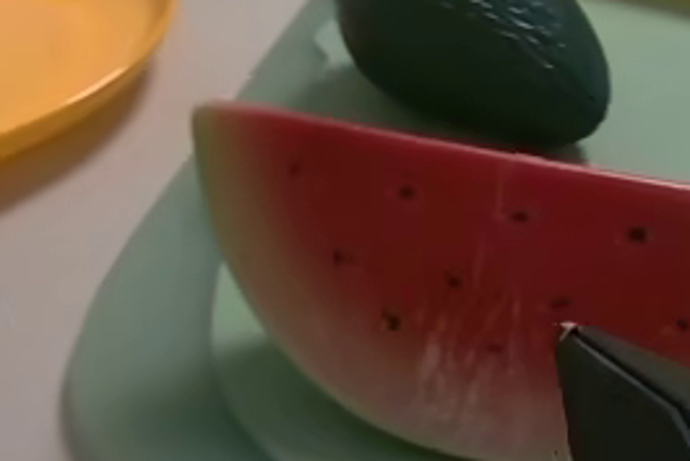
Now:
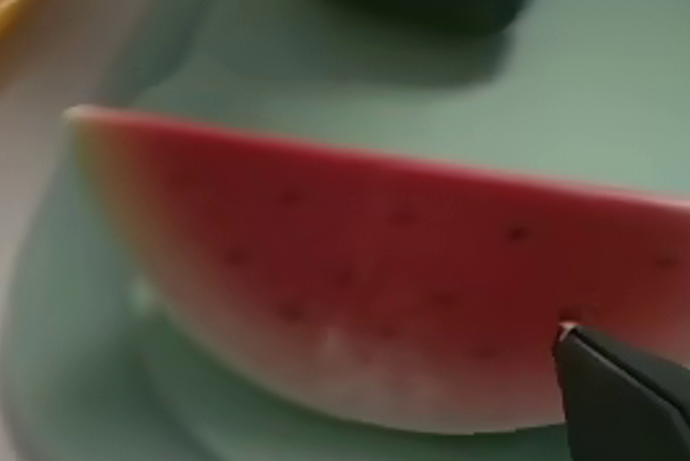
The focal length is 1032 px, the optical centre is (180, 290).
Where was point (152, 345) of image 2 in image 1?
[228, 380]
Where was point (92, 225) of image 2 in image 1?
[170, 277]
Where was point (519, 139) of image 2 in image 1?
hidden
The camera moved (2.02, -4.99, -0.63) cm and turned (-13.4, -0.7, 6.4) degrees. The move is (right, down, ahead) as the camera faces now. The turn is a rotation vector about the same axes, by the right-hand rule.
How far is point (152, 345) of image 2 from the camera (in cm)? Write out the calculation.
Same point in image 1: (228, 380)
Lens distortion: small
Corrected for the turn = (228, 380) rotated by (13.4, 0.7, -6.4) degrees = (237, 131)
Shift in y = 131 - 345 = -214 px
Pixels from centre = 131 - 290 = -159 px
Depth = (focal length × move down - pixels from centre × move ahead) / shift = (1032 × (-4.99) - (-159) × (-0.63)) / (-214) = (-5149.68 - 100.17) / (-214) = -5249.85 / (-214) = 24.5 cm
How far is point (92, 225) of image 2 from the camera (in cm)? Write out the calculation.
Same point in image 1: (170, 277)
Lens distortion: small
Corrected for the turn = (170, 277) rotated by (13.4, 0.7, -6.4) degrees = (167, 31)
Shift in y = 31 - 225 = -194 px
Pixels from centre = 31 - 290 = -259 px
Depth = (focal length × move down - pixels from centre × move ahead) / shift = (1032 × (-4.99) - (-259) × (-0.63)) / (-194) = (-5149.68 - 163.17) / (-194) = -5312.85 / (-194) = 27.4 cm
